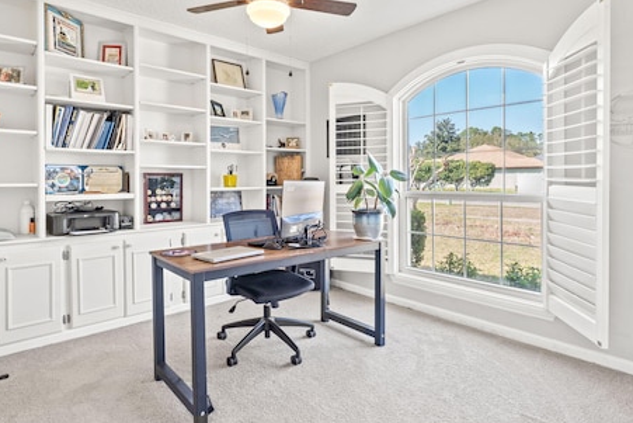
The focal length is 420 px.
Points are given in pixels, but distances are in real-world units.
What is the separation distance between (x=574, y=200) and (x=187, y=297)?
122 inches

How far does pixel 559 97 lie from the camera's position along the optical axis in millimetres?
2918

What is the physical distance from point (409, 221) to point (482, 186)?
77cm

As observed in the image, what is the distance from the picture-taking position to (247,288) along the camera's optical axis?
2.84 meters

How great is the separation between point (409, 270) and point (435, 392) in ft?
5.38

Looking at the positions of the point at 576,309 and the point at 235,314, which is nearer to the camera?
the point at 576,309

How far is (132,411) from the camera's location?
226 centimetres

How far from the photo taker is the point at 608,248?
2560 millimetres

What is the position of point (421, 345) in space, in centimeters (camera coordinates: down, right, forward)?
(93, 73, 315)

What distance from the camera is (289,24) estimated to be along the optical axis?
12.1 ft

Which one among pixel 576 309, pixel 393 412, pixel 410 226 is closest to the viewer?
pixel 393 412

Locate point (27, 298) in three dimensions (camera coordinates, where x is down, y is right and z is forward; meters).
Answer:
(0.61, -2.02, 2.88)

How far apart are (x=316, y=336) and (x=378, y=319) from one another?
489 mm

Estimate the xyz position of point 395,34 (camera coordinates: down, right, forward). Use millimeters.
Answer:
(-1678, 738, 3945)

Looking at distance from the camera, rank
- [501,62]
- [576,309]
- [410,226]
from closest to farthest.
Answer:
[576,309]
[501,62]
[410,226]

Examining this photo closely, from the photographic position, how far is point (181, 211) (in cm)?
413

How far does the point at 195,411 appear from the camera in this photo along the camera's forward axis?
213cm

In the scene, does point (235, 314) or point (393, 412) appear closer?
point (393, 412)

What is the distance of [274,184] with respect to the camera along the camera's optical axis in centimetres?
478

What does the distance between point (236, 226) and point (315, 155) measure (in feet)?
6.27

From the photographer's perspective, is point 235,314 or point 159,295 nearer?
point 159,295

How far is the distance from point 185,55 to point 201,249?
2.27m

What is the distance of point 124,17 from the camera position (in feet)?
10.8
